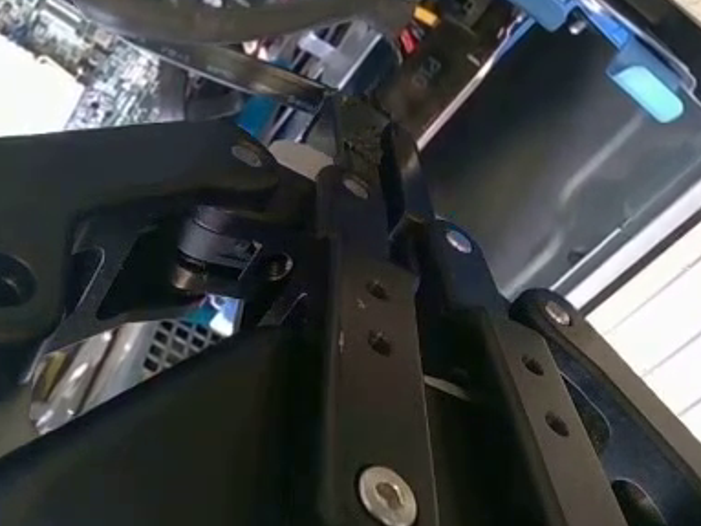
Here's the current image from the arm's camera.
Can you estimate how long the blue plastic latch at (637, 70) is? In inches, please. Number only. 0.7
